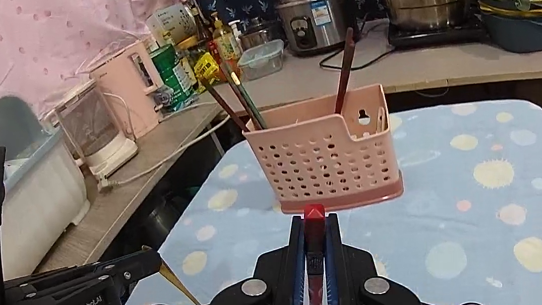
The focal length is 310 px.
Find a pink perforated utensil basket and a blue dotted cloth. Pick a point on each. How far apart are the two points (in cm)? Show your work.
Pink perforated utensil basket: at (314, 155), depth: about 39.6 cm
Blue dotted cloth: at (499, 221), depth: about 32.3 cm
Gap in the image plane: about 23.7 cm
Depth gap = 39.6 - 32.3 = 7.3 cm
Distance = sqrt(gap in the image plane^2 + depth gap^2) = sqrt(23.7^2 + 7.3^2) = 24.8 cm
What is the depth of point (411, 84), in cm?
63.5
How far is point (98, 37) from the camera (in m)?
0.79
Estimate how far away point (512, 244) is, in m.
0.29
